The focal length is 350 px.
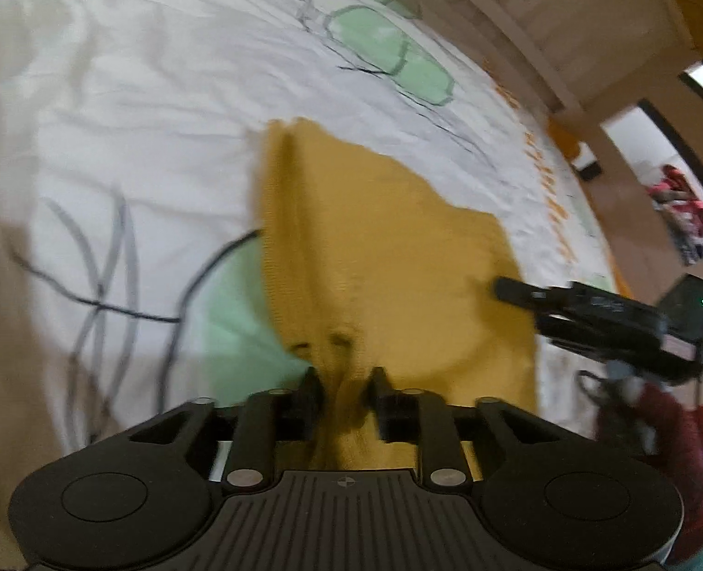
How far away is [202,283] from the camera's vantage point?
0.454 feet

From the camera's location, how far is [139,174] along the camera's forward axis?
14.1 cm

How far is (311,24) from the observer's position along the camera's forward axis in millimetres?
369

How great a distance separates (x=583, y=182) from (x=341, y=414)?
1.370 metres

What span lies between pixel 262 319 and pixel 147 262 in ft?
0.187

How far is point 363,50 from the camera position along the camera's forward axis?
1.348 feet

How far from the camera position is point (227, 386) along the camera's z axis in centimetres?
12.6

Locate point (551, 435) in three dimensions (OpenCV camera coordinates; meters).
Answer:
(0.051, 0.038, 0.071)

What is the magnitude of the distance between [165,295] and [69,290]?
0.142 feet

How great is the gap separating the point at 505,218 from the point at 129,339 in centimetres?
41.5

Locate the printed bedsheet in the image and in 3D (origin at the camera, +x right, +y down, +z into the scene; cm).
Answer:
(132, 142), at (-11.5, -7.7, 14.4)

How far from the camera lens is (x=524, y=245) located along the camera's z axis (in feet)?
1.336

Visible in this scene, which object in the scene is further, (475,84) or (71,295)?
(475,84)

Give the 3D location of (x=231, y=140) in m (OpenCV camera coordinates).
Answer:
(-0.072, -0.089, 0.187)

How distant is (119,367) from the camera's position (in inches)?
4.19

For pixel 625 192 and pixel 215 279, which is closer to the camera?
pixel 215 279

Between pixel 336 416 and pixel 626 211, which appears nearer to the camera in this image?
pixel 336 416

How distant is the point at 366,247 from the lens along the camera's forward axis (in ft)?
0.557
